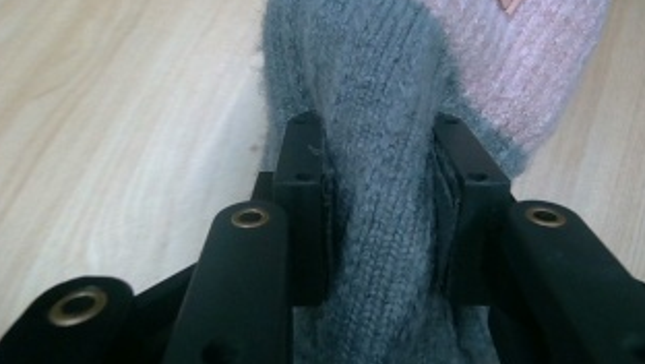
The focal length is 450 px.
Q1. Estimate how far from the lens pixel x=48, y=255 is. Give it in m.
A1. Around 0.218 m.

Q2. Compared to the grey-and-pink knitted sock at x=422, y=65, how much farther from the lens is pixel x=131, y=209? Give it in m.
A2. Around 0.134 m.

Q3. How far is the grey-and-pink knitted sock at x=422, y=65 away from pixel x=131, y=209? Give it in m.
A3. Around 0.179 m.

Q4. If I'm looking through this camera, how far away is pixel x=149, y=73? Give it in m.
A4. Around 0.243 m.

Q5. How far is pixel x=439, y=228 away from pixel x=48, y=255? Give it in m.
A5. Around 0.203 m.

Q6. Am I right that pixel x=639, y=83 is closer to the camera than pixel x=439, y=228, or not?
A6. Nope.

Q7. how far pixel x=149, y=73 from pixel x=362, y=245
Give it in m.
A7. Around 0.205 m.

